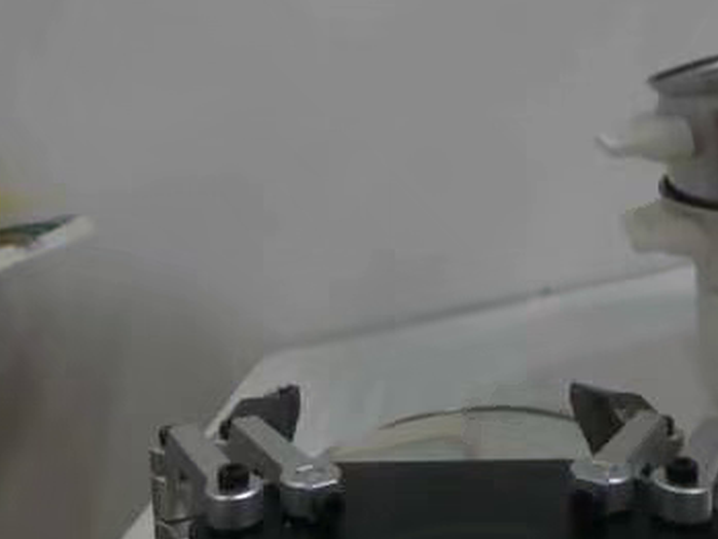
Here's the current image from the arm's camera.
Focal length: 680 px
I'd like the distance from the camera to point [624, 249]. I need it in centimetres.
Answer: 71.6 centimetres.
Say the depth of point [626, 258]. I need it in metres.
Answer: 0.718 metres.
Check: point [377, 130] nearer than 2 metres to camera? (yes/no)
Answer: Yes.
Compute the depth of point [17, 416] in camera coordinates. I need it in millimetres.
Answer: 943 millimetres.
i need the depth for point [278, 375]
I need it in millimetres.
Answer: 733 millimetres.
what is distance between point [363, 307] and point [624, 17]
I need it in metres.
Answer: 0.421 metres.
